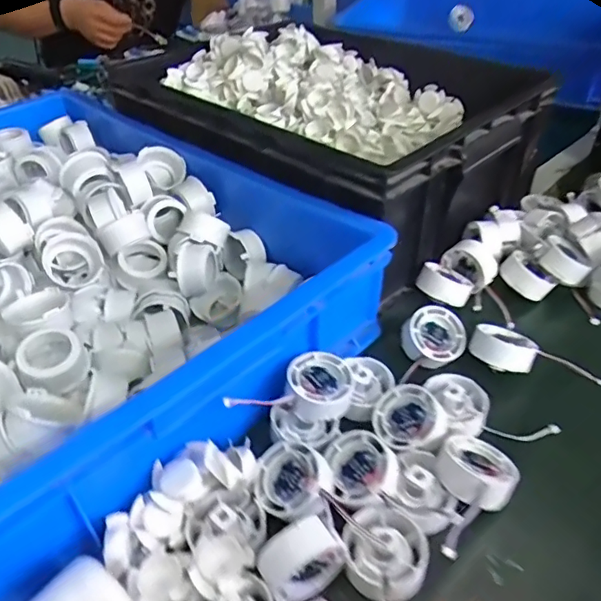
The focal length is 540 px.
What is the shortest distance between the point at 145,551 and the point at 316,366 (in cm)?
18.4

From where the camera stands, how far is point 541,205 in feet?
2.21

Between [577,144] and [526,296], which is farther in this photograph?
[577,144]

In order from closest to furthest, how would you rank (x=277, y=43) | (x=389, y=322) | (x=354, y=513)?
(x=354, y=513)
(x=389, y=322)
(x=277, y=43)

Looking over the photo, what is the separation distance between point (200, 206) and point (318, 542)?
14.58 inches

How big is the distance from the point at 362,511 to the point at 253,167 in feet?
1.20

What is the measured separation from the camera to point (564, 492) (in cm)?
54.8

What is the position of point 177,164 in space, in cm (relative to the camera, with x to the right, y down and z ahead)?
(-14.3, -15.8, 62.4)

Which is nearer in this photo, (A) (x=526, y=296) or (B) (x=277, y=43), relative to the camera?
(A) (x=526, y=296)

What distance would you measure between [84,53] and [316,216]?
1143 millimetres

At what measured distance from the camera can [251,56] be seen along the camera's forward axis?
66.8 cm

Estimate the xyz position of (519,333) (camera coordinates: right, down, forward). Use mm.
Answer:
(206, 31, 506)

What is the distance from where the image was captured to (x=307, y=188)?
52.1 centimetres

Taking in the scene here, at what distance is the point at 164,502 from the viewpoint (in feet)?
1.20

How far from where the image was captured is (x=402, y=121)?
68.6 centimetres

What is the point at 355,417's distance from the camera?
46.2cm

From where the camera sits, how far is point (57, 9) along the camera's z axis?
1.17 metres

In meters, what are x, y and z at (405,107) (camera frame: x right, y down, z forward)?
(0.136, -0.250, 0.695)

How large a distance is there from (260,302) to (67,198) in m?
0.24

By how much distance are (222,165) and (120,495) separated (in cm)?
36.2

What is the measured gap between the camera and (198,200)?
58.3 cm

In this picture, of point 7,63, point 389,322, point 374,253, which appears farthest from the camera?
point 7,63

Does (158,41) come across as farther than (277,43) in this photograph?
Yes
